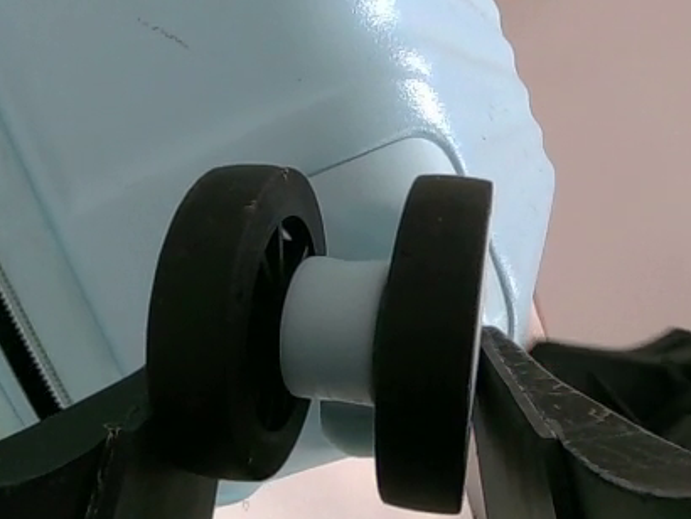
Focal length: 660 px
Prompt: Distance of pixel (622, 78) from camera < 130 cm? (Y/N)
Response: Y

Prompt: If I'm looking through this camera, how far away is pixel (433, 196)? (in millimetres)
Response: 114 mm

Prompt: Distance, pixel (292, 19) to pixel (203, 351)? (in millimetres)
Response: 105 mm

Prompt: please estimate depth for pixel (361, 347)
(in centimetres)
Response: 11 cm

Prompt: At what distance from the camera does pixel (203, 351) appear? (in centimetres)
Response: 10 cm

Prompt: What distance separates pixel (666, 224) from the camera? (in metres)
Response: 0.86 m

